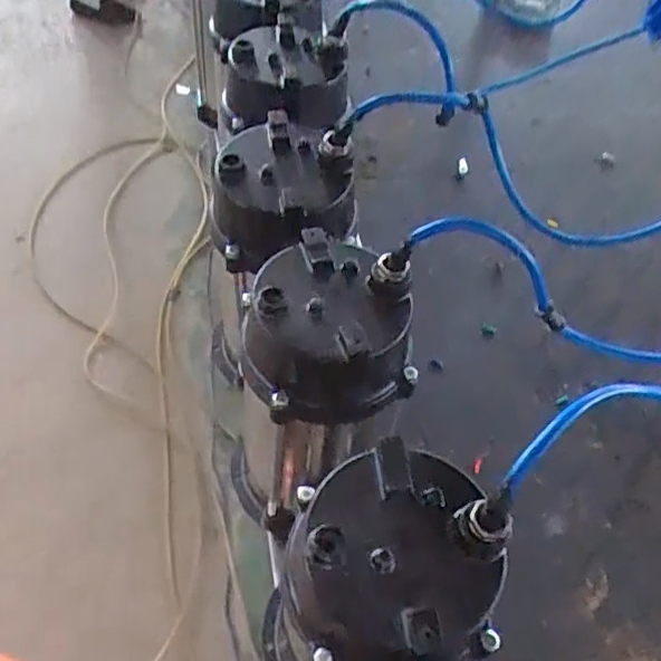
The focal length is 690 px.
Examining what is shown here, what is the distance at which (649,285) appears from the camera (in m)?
0.852

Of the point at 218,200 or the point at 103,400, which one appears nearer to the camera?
the point at 218,200

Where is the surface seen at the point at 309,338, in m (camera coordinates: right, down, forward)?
(-0.014, 0.006, 0.456)

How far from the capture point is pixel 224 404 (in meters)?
1.456

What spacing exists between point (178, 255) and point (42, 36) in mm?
696

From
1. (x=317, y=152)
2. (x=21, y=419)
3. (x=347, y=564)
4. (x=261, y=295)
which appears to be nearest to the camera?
(x=347, y=564)

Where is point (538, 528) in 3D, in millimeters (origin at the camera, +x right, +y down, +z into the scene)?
(191, 182, 634)

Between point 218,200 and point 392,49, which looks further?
point 392,49

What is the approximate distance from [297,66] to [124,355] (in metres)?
1.073

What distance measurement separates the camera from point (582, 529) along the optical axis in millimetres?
640

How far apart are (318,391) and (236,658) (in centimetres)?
94.9

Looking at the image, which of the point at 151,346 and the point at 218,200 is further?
the point at 151,346

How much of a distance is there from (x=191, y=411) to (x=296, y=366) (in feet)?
3.557

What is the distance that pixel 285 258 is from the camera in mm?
491

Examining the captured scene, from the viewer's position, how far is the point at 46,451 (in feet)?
5.437

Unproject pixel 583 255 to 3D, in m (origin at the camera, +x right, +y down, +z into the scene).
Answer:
(0.295, -0.088, 0.807)

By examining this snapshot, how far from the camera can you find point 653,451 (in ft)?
2.233

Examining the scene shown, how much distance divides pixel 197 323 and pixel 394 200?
2.163 ft

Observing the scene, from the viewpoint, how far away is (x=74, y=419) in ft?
5.346

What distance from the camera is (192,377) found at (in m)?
1.483

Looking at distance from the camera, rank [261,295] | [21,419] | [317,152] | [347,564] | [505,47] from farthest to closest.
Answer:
1. [21,419]
2. [505,47]
3. [317,152]
4. [261,295]
5. [347,564]

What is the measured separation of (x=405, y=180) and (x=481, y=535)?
2.171 feet

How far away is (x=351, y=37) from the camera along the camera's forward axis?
0.992 metres
